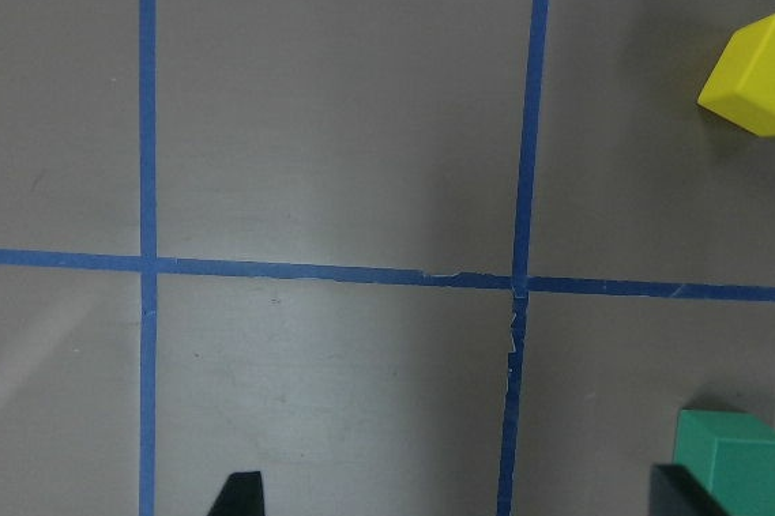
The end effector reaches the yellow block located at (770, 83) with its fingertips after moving 19.1cm right, 13.1cm up and 20.9cm forward.
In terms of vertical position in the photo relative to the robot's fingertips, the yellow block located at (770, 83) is further up.
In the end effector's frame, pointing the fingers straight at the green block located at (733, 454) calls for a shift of 18.4cm right and 8.6cm down.
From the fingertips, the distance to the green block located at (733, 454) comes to 29.3cm.
